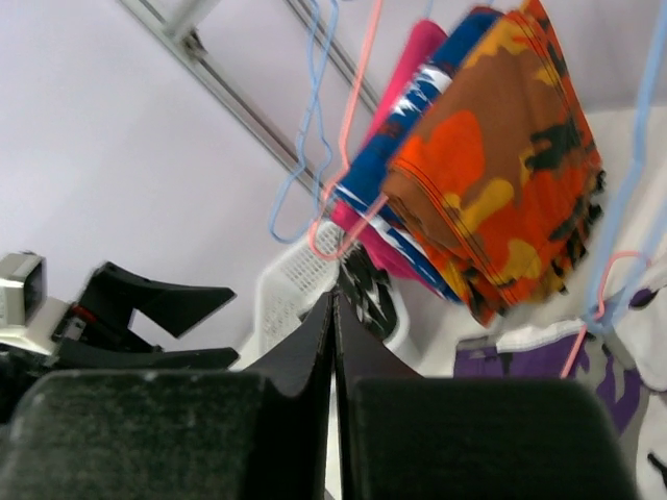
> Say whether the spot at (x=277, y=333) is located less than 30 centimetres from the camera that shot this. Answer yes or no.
no
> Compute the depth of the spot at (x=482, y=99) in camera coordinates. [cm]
about 35.7 centimetres
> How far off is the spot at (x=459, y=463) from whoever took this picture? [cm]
about 3.0 centimetres
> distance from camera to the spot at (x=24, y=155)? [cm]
about 64.0 centimetres
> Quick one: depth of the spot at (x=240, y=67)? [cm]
about 81.9 centimetres
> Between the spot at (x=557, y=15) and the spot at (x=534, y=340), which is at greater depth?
the spot at (x=557, y=15)
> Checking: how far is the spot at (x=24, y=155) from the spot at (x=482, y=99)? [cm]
about 68.6 centimetres
